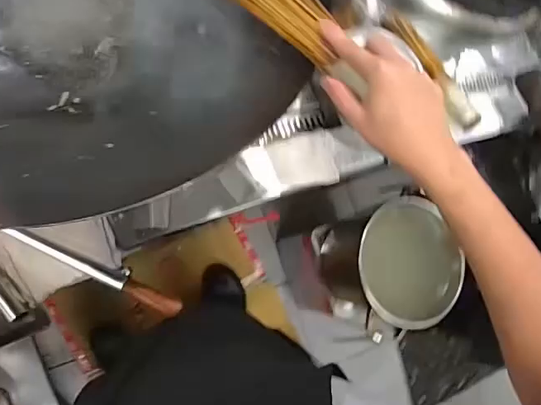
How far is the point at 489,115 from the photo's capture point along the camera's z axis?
907 mm

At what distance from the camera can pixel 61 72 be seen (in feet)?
2.13

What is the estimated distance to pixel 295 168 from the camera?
79.1 cm

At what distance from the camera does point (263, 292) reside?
5.046ft

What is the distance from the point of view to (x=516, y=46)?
1.06 metres

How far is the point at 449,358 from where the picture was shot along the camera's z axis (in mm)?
1742

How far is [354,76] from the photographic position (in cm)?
48.2

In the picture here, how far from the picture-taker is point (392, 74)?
0.44 metres
